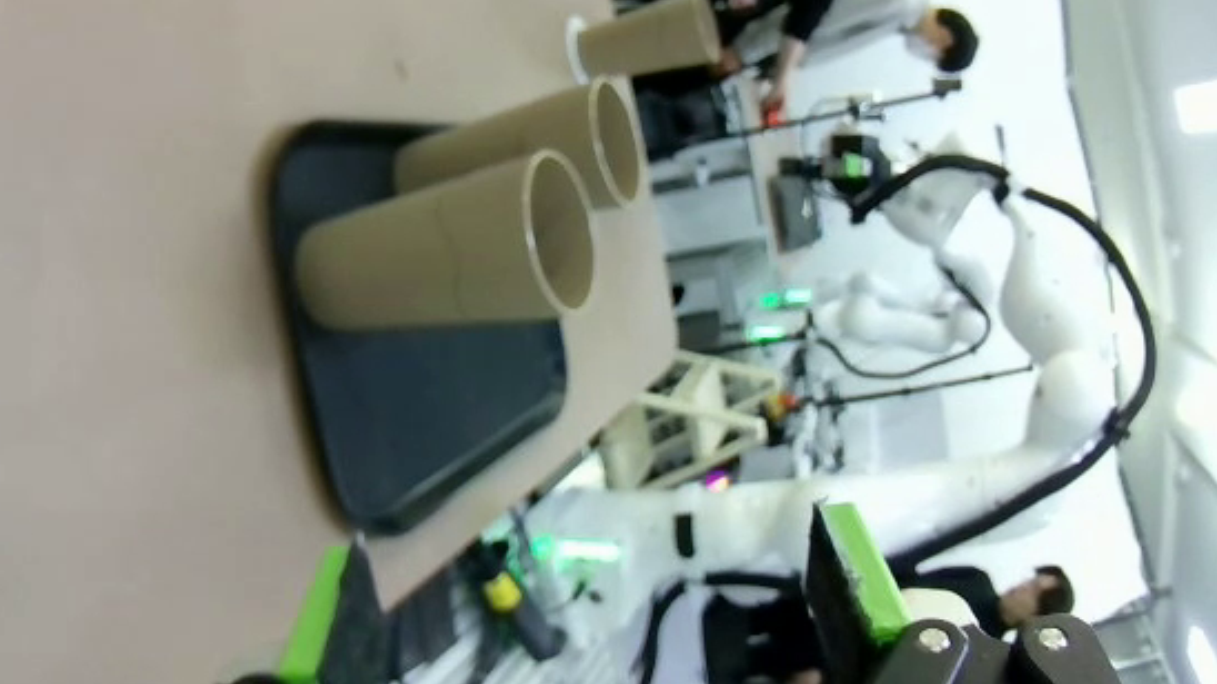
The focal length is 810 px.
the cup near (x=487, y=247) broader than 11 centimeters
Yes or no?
no
